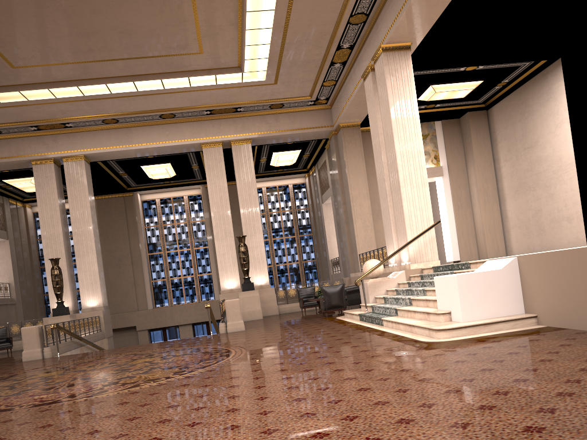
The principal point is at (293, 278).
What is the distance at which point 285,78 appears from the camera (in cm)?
1554

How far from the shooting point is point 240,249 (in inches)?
652

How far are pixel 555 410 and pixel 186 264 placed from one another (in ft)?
75.4

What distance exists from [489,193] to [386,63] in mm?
8229

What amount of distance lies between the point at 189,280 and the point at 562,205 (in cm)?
1665

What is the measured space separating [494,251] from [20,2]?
15.8m

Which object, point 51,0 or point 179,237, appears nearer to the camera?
point 51,0

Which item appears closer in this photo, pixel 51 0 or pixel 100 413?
pixel 100 413

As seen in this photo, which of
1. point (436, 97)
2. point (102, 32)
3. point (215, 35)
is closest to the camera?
point (102, 32)

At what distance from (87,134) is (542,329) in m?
16.0

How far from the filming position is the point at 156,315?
937 inches

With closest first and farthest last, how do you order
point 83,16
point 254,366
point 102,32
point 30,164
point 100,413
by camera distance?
point 100,413 → point 254,366 → point 83,16 → point 102,32 → point 30,164

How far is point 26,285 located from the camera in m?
22.8

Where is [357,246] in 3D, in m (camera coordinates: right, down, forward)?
(2.26, -1.12, 17.71)

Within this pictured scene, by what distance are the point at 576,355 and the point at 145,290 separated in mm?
21799

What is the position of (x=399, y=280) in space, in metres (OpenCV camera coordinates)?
(2.49, 0.06, 11.91)

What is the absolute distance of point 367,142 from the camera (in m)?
18.6

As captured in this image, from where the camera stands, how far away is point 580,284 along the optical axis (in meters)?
5.88

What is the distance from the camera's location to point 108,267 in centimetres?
2393

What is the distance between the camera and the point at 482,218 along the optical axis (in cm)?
1826

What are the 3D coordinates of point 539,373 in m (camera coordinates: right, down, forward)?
(2.00, 0.78, 4.11)

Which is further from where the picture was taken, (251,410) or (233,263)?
(233,263)

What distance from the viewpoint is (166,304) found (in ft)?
81.4
